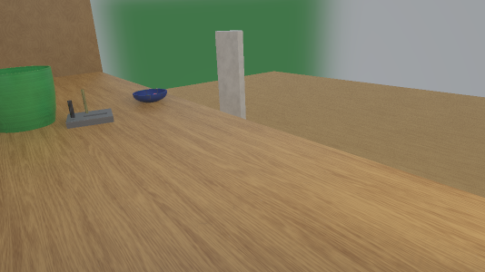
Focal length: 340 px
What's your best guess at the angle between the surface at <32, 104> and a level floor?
around 82 deg
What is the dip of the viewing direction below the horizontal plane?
around 19 deg
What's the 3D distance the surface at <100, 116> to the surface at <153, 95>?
around 18.3 cm
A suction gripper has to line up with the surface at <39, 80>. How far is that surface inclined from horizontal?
around 89 deg
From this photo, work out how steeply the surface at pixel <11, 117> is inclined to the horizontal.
around 79 deg
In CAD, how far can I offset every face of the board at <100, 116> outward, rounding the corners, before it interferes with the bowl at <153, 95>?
around 9.7 cm
